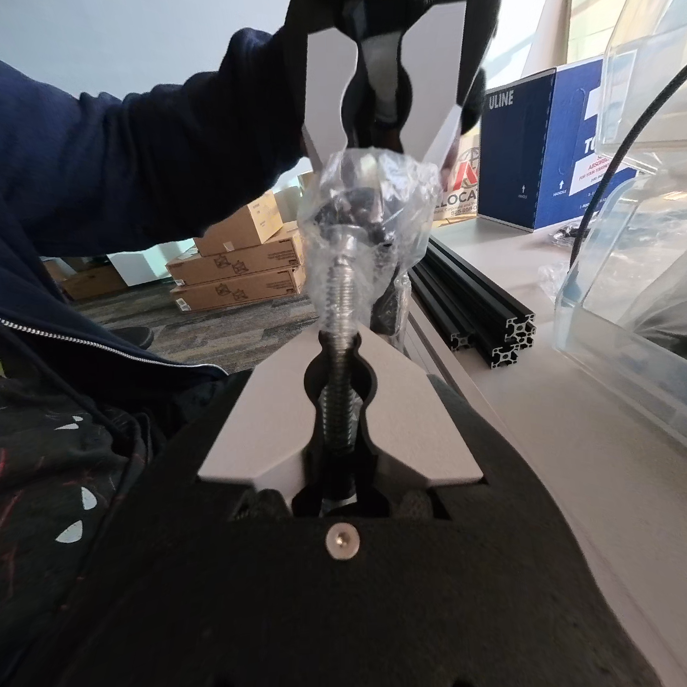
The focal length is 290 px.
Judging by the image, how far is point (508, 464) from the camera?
6.9cm

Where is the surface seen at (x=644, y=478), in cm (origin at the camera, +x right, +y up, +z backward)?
(22.2, -9.9, -21.2)

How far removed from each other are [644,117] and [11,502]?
0.447 m

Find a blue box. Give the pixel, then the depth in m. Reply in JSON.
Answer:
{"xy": [539, 148], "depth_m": 0.544}

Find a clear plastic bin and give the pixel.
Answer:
[632,259]

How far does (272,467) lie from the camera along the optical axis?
66mm

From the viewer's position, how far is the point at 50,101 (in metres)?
0.245

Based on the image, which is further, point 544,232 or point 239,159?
point 544,232

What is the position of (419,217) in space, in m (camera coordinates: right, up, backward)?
(0.031, 0.052, -0.119)

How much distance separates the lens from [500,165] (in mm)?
656

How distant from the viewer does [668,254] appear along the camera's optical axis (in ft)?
0.775

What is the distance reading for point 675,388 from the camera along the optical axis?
192 mm

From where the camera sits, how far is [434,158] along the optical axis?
0.122m

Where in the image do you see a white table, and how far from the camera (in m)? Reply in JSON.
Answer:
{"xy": [558, 446], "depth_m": 0.246}

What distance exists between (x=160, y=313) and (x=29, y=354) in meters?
3.086

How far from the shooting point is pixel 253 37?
0.715 feet

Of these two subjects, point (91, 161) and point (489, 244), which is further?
point (489, 244)

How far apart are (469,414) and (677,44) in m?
0.227

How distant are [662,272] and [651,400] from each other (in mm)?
116

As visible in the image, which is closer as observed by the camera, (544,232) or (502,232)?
(544,232)

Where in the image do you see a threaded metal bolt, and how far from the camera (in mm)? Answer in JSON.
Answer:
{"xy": [339, 293], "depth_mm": 108}
